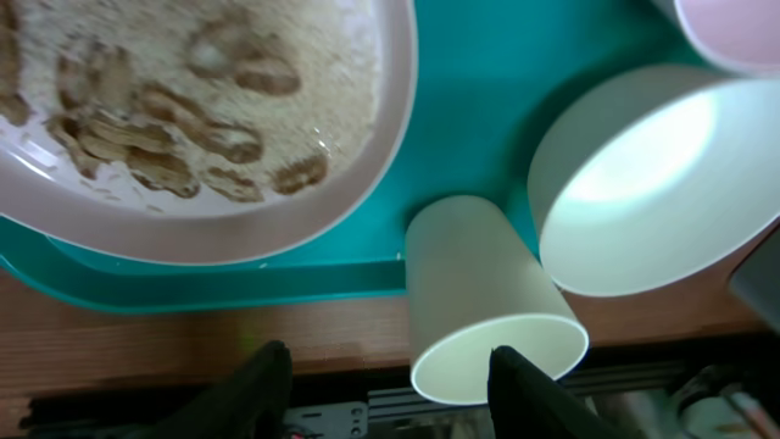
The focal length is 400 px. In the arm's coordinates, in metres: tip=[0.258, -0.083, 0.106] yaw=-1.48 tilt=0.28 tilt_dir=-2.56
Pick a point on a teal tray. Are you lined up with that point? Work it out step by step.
Teal tray: pixel (516, 55)
Going straight down, the gripper lands at: (358, 145)
Error right in the image ≈ 0.069 m
Error up in the image ≈ 0.034 m
Image right, in the arm's axes = (cos(yaw), sin(yaw)) = (cos(-1.48), sin(-1.48)) = (0.091, -0.996)
Image up, in the arm's axes = (-sin(yaw), cos(yaw)) = (0.996, 0.091)
Move = error right × image right + error up × image up = 0.069 × (0.091, -0.996) + 0.034 × (0.996, 0.091) = (0.040, -0.066) m
Goal = tip + move = (0.258, -0.083) + (0.040, -0.066) = (0.298, -0.149) m
Distance to move = √(0.040² + (-0.066)²) = 0.077 m
Lined up (within 0.02 m)? 0.077 ≥ 0.02, so no
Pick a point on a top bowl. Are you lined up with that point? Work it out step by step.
Top bowl: pixel (653, 181)
Going straight down, the gripper lands at: (358, 145)
Error right in the image ≈ 0.167 m
Error up in the image ≈ -0.038 m
Image right, in the arm's axes = (cos(yaw), sin(yaw)) = (cos(-1.48), sin(-1.48)) = (0.091, -0.996)
Image up, in the arm's axes = (-sin(yaw), cos(yaw)) = (0.996, 0.091)
Move = error right × image right + error up × image up = 0.167 × (0.091, -0.996) + (-0.038) × (0.996, 0.091) = (-0.023, -0.170) m
Goal = tip + move = (0.258, -0.083) + (-0.023, -0.170) = (0.235, -0.253) m
Distance to move = √((-0.023)² + (-0.170)²) = 0.172 m
Lined up (within 0.02 m)? 0.172 ≥ 0.02, so no
